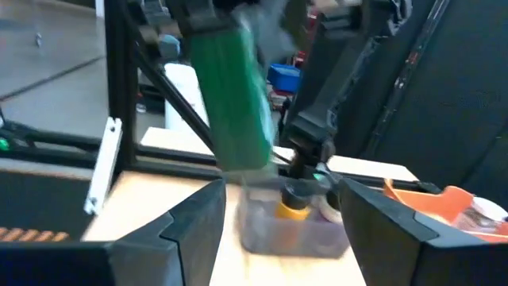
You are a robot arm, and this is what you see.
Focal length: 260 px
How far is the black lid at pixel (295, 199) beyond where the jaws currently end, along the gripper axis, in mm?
209 mm
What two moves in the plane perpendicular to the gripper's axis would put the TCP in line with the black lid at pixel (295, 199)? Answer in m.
0.04 m right, 0.14 m down
